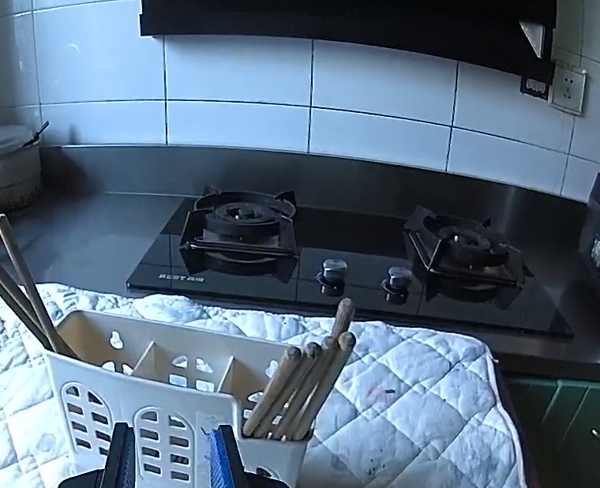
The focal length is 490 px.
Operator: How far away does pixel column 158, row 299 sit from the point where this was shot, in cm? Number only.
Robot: 63.1
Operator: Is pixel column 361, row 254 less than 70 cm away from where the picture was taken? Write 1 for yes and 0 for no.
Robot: 0
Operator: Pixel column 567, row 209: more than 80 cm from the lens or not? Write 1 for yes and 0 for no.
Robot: 1
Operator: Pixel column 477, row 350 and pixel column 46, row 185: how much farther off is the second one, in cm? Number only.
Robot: 49.8
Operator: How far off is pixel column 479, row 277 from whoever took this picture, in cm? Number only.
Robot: 85.9
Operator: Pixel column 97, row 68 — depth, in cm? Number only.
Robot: 103.5
